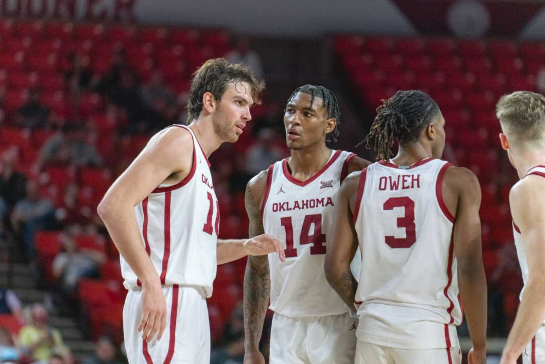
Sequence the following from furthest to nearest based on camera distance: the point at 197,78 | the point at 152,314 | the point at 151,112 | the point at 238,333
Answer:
the point at 151,112 → the point at 238,333 → the point at 197,78 → the point at 152,314

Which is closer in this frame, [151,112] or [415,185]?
[415,185]

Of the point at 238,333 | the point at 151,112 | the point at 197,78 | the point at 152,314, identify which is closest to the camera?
the point at 152,314

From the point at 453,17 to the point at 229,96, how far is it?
25.9m

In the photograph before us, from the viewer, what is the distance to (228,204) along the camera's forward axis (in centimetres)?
2524

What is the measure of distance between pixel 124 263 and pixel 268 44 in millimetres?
25152

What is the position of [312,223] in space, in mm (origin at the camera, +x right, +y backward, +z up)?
(223, -9676, -231)

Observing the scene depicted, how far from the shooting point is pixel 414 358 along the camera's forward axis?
833 cm

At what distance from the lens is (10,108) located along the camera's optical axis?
1104 inches

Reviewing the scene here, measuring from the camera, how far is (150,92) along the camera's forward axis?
29.4m

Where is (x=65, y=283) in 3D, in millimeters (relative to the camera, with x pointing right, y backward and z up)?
(-2724, -22731, -1335)

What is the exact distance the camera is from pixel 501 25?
115 ft

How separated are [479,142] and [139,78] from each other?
6.07 metres

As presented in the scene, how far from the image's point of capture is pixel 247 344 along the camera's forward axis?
1039cm

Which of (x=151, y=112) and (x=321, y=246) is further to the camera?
(x=151, y=112)

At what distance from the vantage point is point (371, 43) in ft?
108

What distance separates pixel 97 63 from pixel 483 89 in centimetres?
703

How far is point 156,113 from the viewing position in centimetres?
2863

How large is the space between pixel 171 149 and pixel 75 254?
569 inches

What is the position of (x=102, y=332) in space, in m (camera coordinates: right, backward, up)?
(-2.13, -21.58, -1.88)

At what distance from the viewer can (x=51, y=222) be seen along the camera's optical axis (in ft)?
77.8

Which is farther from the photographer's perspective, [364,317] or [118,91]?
[118,91]

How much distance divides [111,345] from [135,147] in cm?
827
